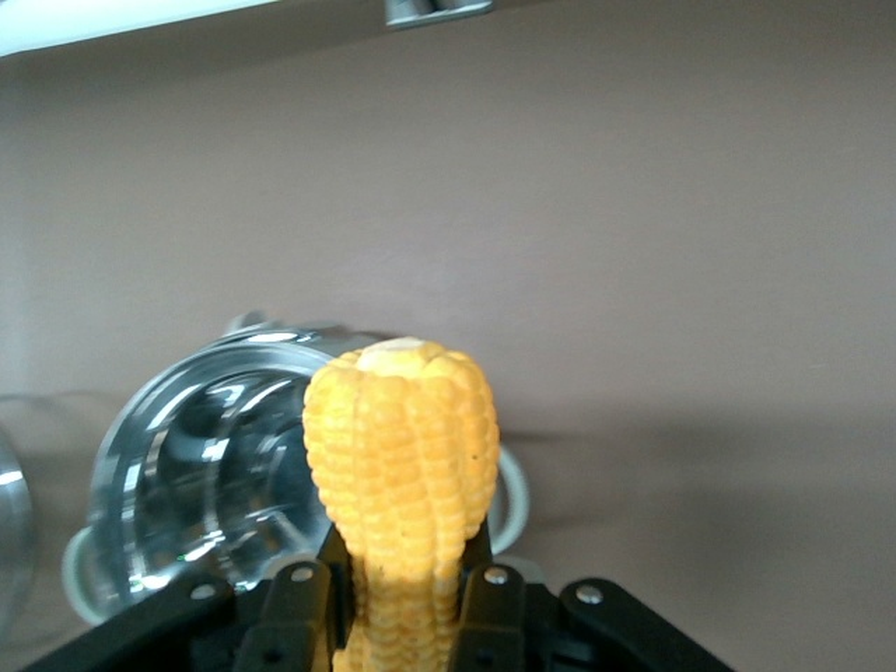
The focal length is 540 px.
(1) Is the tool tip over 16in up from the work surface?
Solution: no
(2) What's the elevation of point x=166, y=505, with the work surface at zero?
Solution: about 4in
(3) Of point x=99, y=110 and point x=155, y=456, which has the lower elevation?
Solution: point x=99, y=110
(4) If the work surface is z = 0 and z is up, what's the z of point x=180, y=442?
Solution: about 4in
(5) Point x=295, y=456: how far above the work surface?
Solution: about 2in
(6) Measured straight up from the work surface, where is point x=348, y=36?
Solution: about 0in
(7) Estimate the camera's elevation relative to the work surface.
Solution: about 16in
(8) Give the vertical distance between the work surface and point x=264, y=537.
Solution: about 2in
